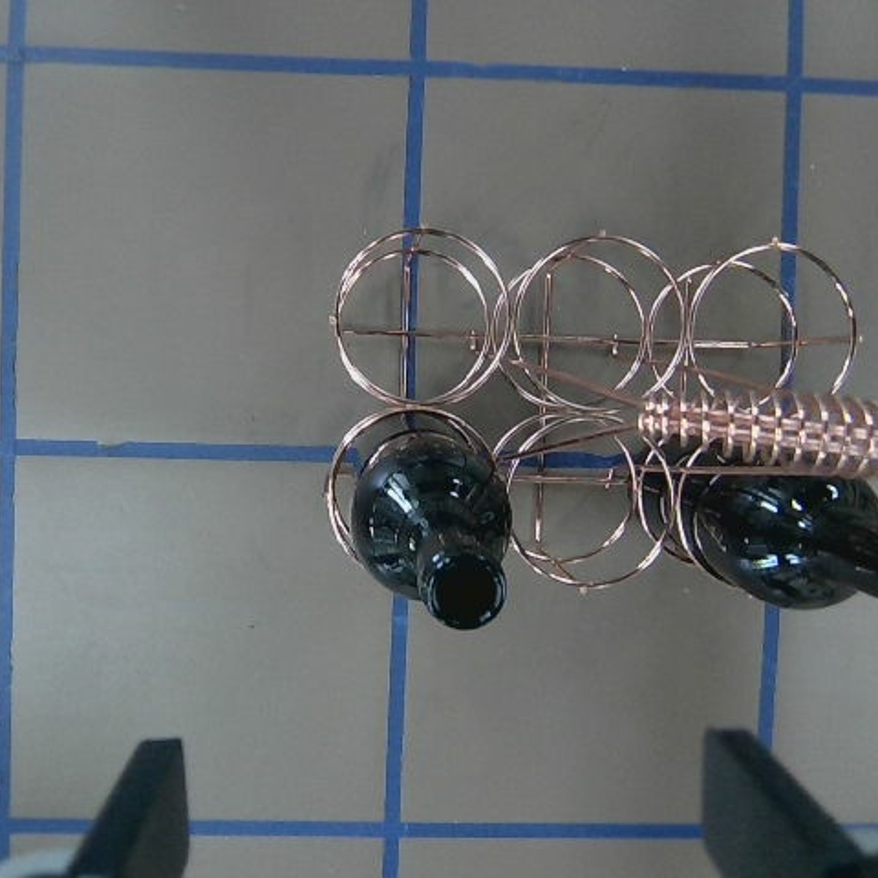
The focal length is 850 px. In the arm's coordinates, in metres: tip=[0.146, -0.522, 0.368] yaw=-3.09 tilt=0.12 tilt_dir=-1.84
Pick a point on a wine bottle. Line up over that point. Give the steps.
Wine bottle: pixel (430, 511)
Spot straight below the gripper: (386, 576)
Offset right in the picture ≈ 0.018 m
Offset up in the picture ≈ 0.029 m
Picture right, in the arm's axes = (cos(yaw), sin(yaw)) = (cos(-3.09), sin(-3.09)) = (-0.999, -0.052)
Picture up, in the arm's axes = (-sin(yaw), cos(yaw)) = (0.052, -0.999)
Move = offset right × picture right + offset up × picture up = 0.018 × (-0.999, -0.052) + 0.029 × (0.052, -0.999) = (-0.016, -0.030) m
New position = tip + move = (0.146, -0.522) + (-0.016, -0.030) = (0.130, -0.552) m
Length of the move = √((-0.016)² + (-0.030)²) = 0.034 m
Lined up to begin with (within 0.02 m)? 0.034 ≥ 0.02, so no
